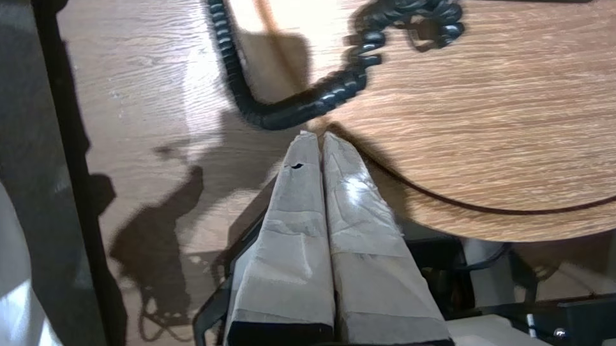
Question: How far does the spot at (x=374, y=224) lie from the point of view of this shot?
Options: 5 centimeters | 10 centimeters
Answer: 10 centimeters

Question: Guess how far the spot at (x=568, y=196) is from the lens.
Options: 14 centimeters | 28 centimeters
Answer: 28 centimeters

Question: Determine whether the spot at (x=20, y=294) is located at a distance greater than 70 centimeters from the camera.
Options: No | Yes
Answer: No

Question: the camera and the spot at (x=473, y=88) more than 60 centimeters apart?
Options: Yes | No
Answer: No

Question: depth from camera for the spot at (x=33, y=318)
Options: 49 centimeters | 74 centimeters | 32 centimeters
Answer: 49 centimeters

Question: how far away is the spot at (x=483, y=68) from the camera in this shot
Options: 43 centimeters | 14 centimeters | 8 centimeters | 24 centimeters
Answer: 24 centimeters

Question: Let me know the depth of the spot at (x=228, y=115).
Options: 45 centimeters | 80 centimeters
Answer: 80 centimeters

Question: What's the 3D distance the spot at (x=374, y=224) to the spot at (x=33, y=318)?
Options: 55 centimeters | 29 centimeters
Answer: 55 centimeters

